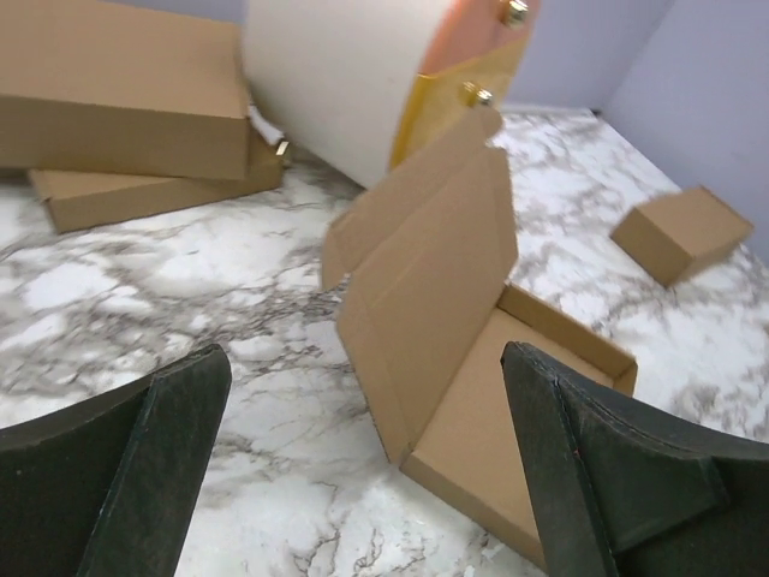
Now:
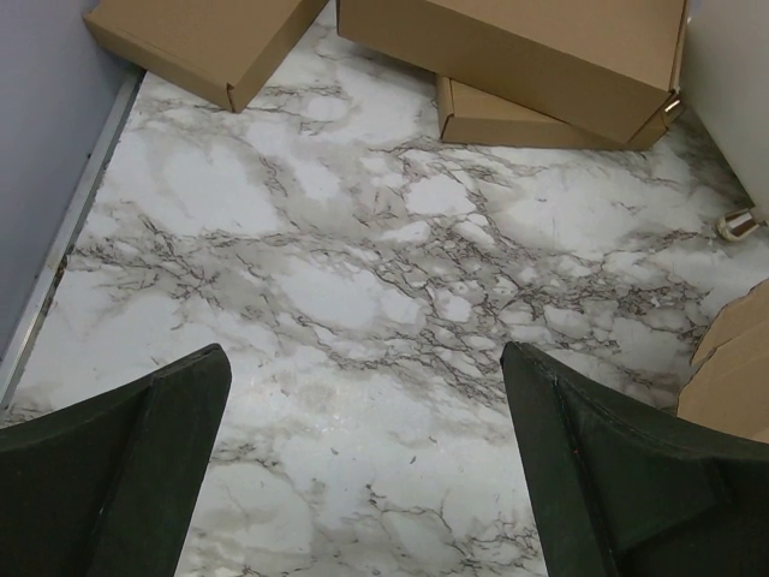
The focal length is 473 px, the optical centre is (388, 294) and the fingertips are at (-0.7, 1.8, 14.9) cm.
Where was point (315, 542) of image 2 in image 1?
out of view
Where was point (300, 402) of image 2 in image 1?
out of view
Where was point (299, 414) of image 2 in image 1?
out of view
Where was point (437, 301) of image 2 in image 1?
[97, 386]
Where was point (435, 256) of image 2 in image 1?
[81, 343]
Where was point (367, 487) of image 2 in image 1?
out of view
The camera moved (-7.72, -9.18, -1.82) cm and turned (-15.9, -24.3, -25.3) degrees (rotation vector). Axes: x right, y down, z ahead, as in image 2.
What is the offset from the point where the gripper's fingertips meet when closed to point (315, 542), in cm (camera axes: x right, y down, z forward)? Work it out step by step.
Same point in image 1: out of view, so can't triangulate
Estimated depth ≈ 30.8 cm
Right of the camera ≈ -4.8 cm
Down from the camera ≈ 16.3 cm
Offset = (right, down, depth) - fingertips = (-4.8, 16.3, 30.8) - (-0.7, 1.8, 14.9) = (-4.1, 14.5, 15.9) cm
Between the fingers? no
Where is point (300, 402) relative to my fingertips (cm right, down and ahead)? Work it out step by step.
Same point in image 1: out of view, so can't triangulate
Estimated depth ≈ 33.4 cm
Right of the camera = (x - centre x) · depth / focal length = (300 - 388) · 33.4 / 473 = -6.2 cm
Down from the camera = (y - centre y) · depth / focal length = (402 - 294) · 33.4 / 473 = 7.6 cm
Offset = (right, down, depth) - fingertips = (-6.2, 7.6, 33.4) - (-0.7, 1.8, 14.9) = (-5.5, 5.8, 18.5) cm
Between the fingers? no
